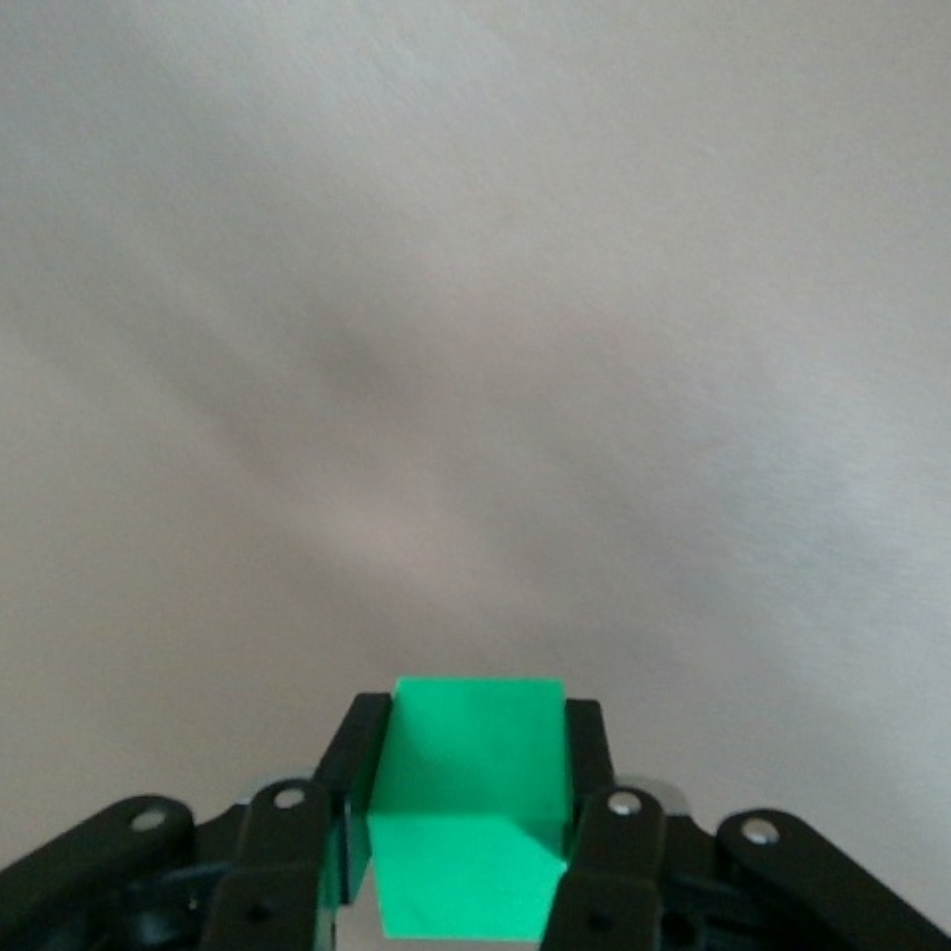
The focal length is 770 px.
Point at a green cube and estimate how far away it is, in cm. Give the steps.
Location: (470, 797)
Opposite edges: (371, 810), (569, 810)
Span in the image = 569 - 371 = 198 px
Physical span ≈ 3.2 cm
Distance = focal length · physical span / span in the image = 770 · 3.2 / 198 = 12.4 cm
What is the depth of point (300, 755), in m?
0.271
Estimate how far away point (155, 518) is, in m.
0.242
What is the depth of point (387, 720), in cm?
15.0
